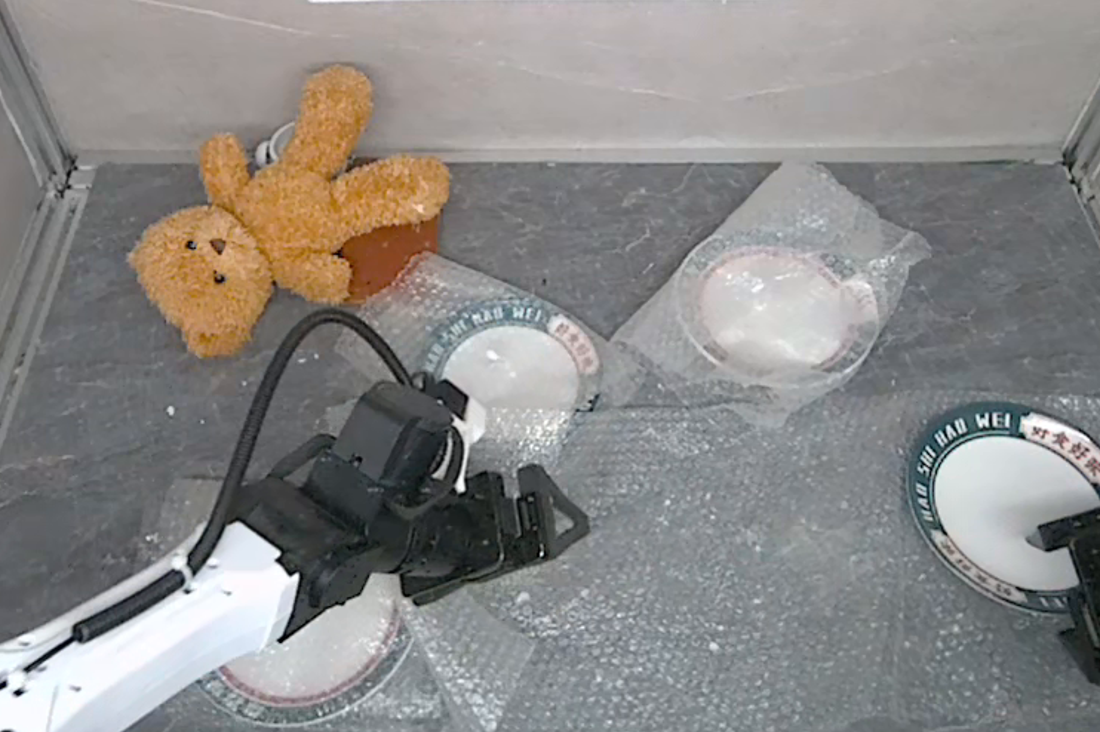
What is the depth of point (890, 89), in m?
1.199
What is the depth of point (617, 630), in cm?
88.2
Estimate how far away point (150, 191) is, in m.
1.213
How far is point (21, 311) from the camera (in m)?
1.150
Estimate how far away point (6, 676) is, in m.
0.458
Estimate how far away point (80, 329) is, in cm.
108.3
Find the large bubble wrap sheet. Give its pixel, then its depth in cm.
(761, 590), 90.6 cm
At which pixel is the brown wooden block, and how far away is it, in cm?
(375, 257), 110.1 cm
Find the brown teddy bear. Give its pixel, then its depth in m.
(211, 274), 1.023 m
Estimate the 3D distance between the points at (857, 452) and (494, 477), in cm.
39.5
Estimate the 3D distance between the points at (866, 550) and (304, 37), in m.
0.743
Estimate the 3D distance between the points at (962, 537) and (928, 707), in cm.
16.1
